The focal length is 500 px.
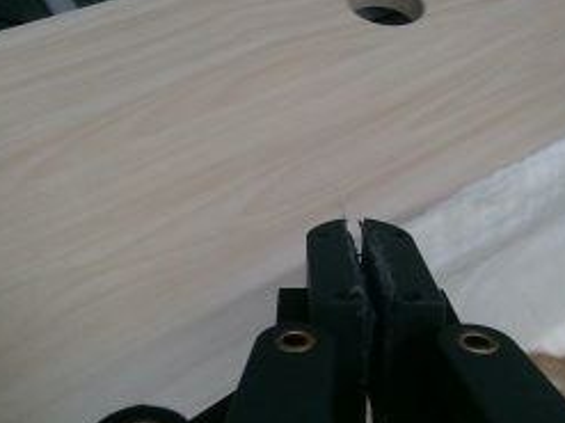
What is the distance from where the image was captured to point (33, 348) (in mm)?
183

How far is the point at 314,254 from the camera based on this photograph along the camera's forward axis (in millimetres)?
95

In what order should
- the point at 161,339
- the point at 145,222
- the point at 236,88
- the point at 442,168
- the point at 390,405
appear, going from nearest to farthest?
1. the point at 390,405
2. the point at 161,339
3. the point at 145,222
4. the point at 442,168
5. the point at 236,88

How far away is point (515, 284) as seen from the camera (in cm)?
19.9

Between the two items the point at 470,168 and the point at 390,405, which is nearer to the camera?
the point at 390,405

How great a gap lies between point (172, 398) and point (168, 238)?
67 millimetres

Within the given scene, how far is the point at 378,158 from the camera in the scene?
0.782 ft

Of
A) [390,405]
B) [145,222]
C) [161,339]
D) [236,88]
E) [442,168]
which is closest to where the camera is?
[390,405]

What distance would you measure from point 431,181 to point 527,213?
1.77 inches

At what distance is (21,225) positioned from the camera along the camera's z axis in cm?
21.4

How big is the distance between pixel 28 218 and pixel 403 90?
194mm

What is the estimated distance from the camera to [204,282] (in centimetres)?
19.8

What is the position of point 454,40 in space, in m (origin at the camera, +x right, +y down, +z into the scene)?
(0.103, -0.103, 0.296)

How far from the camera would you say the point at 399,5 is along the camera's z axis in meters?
0.33

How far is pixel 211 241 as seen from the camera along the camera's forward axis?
0.689ft

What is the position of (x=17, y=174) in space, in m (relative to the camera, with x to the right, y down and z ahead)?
(-0.119, -0.016, 0.230)

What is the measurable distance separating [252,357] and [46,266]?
0.528ft

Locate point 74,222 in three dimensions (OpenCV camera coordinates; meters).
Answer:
(-0.088, 0.005, 0.215)

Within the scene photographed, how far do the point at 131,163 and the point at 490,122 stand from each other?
181 millimetres

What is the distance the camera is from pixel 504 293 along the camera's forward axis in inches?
7.74

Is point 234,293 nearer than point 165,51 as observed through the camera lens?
Yes

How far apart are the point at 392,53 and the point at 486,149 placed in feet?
0.27

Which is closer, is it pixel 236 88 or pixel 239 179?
pixel 239 179
